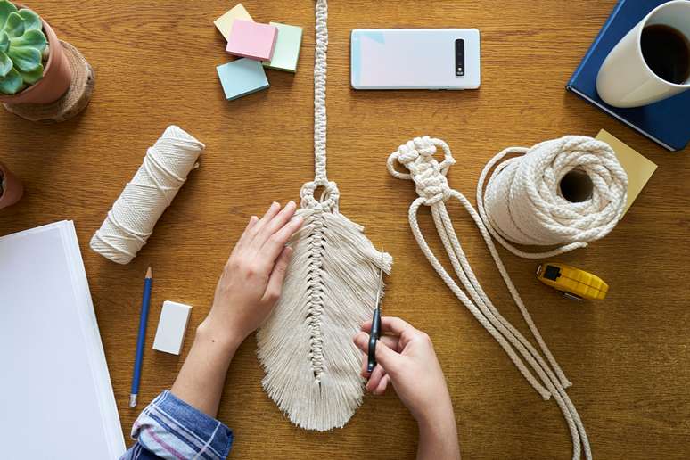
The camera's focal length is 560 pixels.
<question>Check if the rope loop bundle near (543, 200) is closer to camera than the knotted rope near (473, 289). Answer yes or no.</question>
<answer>Yes.</answer>
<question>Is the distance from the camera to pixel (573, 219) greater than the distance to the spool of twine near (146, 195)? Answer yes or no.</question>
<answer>No.</answer>
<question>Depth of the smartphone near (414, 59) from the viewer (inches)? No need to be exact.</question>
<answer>26 inches from the camera.</answer>
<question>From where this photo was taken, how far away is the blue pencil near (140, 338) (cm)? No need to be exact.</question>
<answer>The camera is 65 centimeters from the blue pencil near (140, 338).</answer>
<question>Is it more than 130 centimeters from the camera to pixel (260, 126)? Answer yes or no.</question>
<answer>No.</answer>
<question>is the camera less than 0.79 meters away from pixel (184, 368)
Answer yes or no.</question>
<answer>Yes.</answer>
